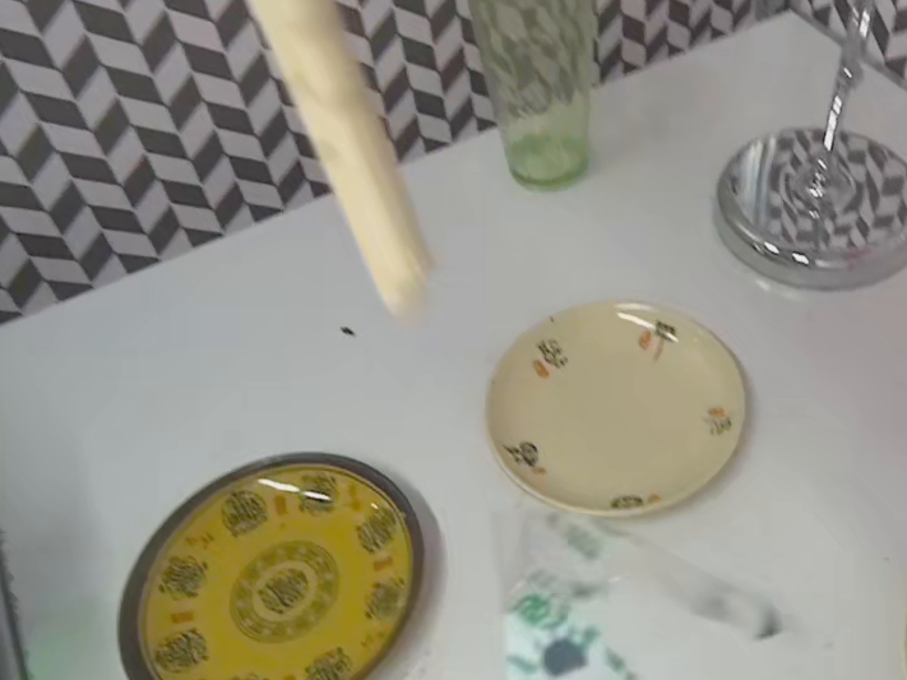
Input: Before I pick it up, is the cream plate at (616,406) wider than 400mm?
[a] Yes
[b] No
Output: b
